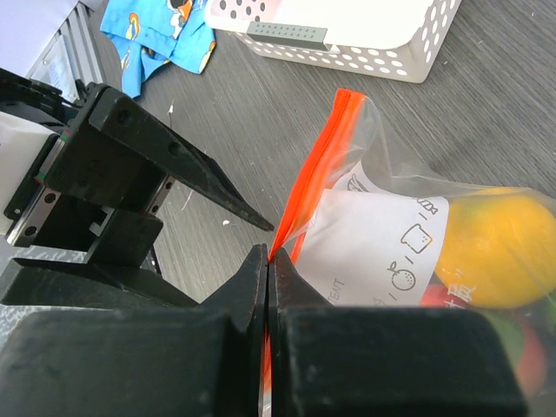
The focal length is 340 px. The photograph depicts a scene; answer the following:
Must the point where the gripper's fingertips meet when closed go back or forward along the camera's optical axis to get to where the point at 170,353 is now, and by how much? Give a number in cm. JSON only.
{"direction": "back", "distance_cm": 11.7}

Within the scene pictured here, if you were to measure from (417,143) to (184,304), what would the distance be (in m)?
0.223

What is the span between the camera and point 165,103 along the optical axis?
0.466 m

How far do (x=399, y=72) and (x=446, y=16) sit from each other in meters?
0.051

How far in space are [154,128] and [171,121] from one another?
29.6 centimetres

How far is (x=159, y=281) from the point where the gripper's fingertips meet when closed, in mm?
116

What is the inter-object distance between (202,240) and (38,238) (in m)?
0.215

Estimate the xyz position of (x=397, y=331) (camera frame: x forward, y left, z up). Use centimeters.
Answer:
(3.3, -1.2, -1.2)

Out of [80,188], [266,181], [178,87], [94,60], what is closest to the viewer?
[80,188]

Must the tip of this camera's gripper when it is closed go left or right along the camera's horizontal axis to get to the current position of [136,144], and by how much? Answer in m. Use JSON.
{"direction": "left", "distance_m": 0.068}

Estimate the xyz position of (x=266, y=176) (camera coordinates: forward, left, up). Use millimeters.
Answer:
(360, 7, 37)

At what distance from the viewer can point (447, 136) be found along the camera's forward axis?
0.273 meters

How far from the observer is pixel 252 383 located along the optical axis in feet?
0.202

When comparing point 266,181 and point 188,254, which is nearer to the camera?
point 266,181

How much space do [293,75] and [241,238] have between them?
182 millimetres

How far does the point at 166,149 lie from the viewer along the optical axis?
0.608ft

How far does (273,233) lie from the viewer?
346 mm

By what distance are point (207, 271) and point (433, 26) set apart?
1.016ft

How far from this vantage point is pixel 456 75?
0.276 m

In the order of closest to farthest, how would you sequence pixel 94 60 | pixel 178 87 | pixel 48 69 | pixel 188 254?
pixel 188 254 → pixel 178 87 → pixel 94 60 → pixel 48 69

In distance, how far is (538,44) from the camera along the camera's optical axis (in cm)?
25.0

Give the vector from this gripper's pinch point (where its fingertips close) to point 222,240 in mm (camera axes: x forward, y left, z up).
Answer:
(229, 54, -13)

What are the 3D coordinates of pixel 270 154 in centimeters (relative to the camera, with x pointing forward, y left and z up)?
(36.1, 0.3, 6.1)

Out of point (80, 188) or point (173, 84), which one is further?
point (173, 84)

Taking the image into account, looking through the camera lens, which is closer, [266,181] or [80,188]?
[80,188]

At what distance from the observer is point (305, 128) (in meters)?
0.344

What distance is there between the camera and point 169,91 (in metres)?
0.465
